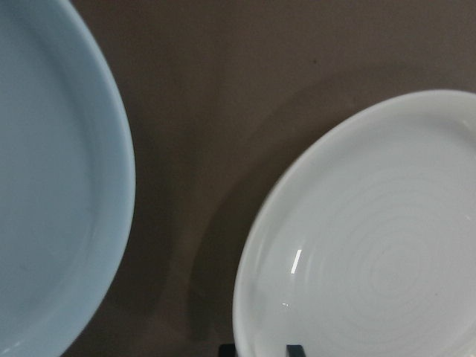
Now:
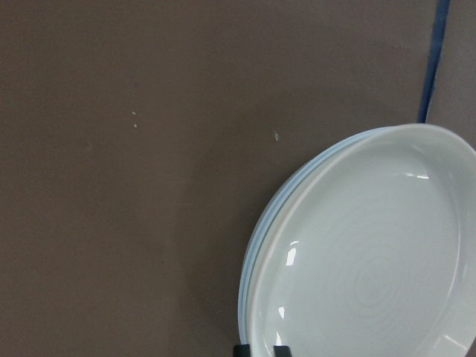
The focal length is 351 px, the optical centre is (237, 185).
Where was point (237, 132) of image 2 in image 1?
out of view
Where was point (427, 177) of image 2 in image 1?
out of view
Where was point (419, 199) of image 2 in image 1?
out of view
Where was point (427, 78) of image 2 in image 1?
out of view
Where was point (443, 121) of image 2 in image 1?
out of view
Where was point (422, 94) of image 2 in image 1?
out of view
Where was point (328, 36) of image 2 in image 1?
out of view
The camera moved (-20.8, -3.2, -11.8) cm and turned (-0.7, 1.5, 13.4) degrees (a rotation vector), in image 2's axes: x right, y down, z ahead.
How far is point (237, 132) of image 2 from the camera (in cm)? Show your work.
In image 1: out of view, so can't triangulate
Estimated depth ~ 18.3 cm
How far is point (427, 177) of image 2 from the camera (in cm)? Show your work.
In image 1: out of view, so can't triangulate
Estimated depth ~ 21.6 cm
